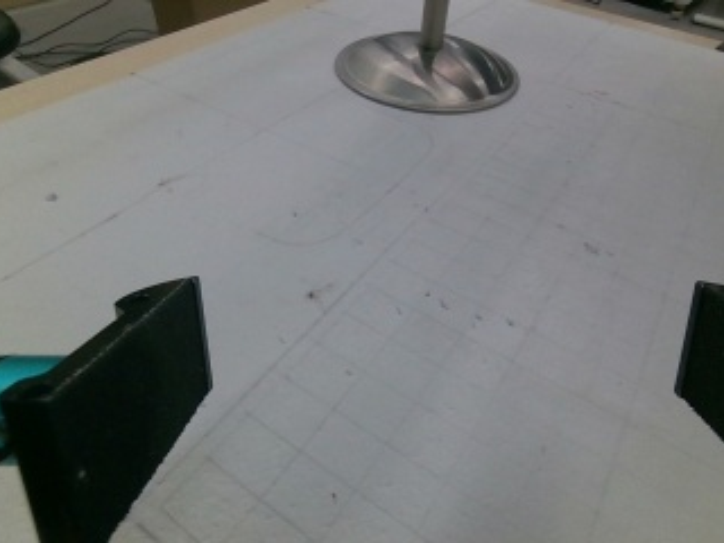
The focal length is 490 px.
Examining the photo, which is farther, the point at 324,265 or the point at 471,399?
the point at 324,265

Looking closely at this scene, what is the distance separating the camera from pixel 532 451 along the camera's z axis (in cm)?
17.3

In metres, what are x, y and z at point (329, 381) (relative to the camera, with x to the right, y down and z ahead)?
(-0.012, 0.043, 0.192)

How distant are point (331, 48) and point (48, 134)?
226 millimetres

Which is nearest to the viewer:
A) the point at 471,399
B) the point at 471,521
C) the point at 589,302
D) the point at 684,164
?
the point at 471,521

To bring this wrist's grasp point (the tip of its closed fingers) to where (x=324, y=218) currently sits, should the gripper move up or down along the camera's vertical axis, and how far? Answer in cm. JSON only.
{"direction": "up", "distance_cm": 3.6}

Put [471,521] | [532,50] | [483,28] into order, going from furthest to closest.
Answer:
1. [483,28]
2. [532,50]
3. [471,521]

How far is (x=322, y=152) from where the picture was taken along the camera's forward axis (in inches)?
12.07

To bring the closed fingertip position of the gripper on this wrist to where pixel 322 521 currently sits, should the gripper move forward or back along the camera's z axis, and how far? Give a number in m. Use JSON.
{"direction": "forward", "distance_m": 0.043}

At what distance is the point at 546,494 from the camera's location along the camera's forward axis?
0.162 meters

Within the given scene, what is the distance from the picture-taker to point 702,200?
28.7 cm

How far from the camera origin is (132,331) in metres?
0.073

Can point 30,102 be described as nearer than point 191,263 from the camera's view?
No

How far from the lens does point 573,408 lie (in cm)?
18.5

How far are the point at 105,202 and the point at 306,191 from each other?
0.104 m

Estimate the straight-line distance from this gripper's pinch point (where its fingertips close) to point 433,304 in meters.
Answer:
0.110

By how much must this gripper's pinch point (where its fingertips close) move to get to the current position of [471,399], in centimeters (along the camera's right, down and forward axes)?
(2.6, 4.2, 7.5)

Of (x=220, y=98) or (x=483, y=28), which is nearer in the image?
(x=220, y=98)

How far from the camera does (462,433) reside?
0.583ft

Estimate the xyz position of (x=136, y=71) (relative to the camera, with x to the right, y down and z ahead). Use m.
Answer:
(-0.166, -0.149, 0.375)

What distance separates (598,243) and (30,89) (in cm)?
38.5

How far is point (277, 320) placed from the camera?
0.697ft

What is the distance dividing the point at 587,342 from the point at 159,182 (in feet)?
0.774

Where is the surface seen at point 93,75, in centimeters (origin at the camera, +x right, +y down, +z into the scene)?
(-19.3, -14.2, 36.6)

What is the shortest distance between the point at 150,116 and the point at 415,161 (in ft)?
0.576

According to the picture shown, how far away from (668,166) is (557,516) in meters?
0.258

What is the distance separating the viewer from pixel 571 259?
24.6cm
